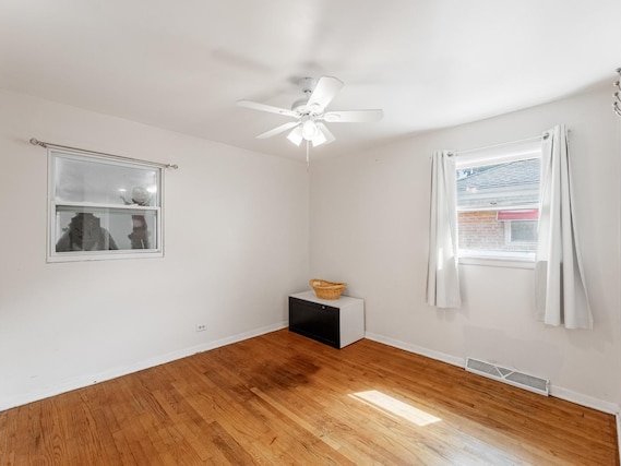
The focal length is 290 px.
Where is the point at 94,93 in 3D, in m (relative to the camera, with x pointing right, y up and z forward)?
(-1.71, 1.11, 2.30)

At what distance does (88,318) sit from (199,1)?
8.75 feet

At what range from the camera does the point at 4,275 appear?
2.23 m

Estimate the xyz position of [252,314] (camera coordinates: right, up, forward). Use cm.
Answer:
(-77, -108, 389)

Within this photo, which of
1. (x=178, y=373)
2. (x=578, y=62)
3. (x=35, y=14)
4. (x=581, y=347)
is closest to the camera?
(x=35, y=14)

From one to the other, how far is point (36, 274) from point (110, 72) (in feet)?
5.65

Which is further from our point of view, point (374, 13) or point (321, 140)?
point (321, 140)

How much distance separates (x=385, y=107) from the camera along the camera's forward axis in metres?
2.58

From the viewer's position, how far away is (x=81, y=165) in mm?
2628

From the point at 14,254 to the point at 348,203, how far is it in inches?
134

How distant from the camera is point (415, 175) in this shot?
336 centimetres

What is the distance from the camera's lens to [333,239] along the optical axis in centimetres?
425

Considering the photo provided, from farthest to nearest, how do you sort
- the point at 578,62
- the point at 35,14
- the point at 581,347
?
the point at 581,347 > the point at 578,62 > the point at 35,14

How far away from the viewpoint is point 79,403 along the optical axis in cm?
233

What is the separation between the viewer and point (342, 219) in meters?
4.13

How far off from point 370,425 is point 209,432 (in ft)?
3.71

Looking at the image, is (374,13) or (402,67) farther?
(402,67)

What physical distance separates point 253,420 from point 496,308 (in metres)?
2.36

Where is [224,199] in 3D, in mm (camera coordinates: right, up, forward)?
(-1067, 418, 3613)

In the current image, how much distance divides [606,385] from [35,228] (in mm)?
4638

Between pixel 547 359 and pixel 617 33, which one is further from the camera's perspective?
pixel 547 359

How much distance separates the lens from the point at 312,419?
216cm

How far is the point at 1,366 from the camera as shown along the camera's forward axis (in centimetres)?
222
